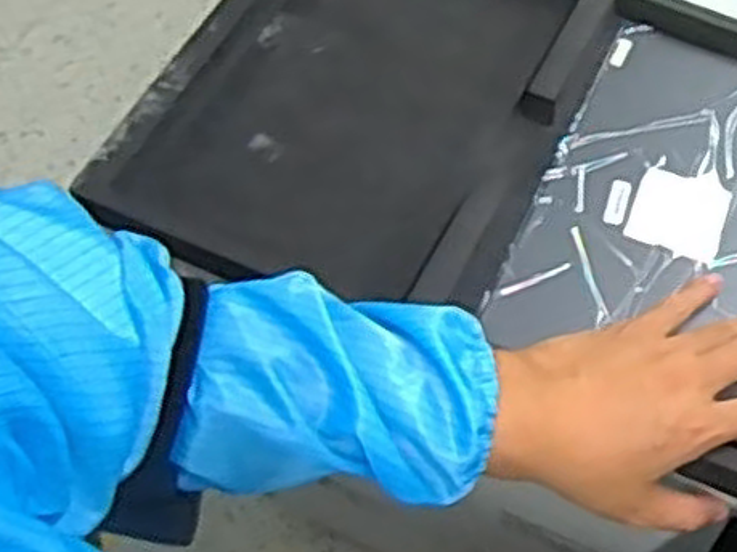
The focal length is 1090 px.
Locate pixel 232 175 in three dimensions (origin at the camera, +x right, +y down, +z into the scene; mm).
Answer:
(-77, -60, 668)

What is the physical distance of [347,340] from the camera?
1.685 feet

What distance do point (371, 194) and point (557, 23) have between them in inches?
6.82

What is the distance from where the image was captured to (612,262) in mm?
615

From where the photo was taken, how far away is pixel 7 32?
4.852 feet

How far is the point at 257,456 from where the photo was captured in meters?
0.501

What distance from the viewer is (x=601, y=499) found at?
1.733ft

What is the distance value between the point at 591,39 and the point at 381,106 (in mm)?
142

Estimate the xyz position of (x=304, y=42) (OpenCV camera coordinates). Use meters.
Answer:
(-0.039, -0.151, 0.718)

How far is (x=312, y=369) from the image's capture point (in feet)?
1.639

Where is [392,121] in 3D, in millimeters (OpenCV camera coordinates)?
(16, -97, 688)

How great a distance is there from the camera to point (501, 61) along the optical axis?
0.696m

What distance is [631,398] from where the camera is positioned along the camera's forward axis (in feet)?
1.705

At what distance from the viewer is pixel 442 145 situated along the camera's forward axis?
673 mm
